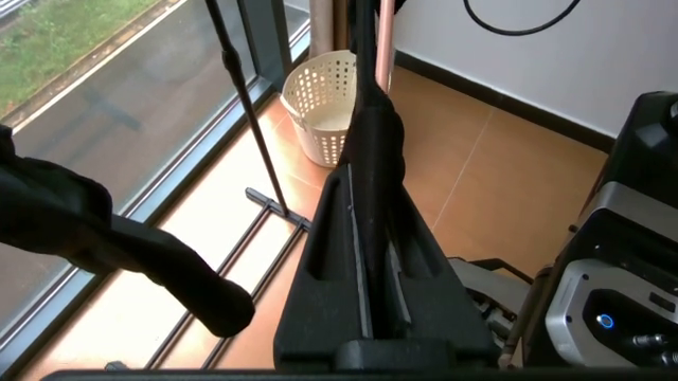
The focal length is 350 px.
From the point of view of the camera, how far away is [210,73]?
140.7 cm

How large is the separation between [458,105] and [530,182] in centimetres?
48.5

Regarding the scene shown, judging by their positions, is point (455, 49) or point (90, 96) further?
point (455, 49)

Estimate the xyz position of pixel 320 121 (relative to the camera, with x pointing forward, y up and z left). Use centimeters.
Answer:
(152.1, 31.0, 6.3)

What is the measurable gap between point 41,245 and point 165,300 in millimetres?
1029

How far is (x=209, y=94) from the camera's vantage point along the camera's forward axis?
1462 millimetres

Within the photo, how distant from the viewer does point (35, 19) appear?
34.17 inches

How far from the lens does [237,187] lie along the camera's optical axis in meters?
1.43

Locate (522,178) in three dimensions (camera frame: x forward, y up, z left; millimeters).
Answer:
(1415, 53, -783)

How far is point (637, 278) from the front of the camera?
16.89 inches

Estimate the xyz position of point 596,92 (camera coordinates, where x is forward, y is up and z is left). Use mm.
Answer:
(1312, 382, -1019)

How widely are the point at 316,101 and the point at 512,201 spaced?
910 mm

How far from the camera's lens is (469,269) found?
1.03 meters

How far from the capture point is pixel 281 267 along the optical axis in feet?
4.17

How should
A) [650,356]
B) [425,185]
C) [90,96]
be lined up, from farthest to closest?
1. [425,185]
2. [90,96]
3. [650,356]

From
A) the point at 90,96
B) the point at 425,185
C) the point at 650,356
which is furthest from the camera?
the point at 425,185

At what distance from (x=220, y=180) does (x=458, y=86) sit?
119.6cm

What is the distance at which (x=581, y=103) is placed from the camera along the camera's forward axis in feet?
4.51

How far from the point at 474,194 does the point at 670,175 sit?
92.0 cm

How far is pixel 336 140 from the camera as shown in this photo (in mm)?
1245

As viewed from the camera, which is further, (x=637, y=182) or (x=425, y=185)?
(x=425, y=185)

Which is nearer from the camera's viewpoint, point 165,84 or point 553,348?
point 553,348

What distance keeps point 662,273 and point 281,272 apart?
1052 mm
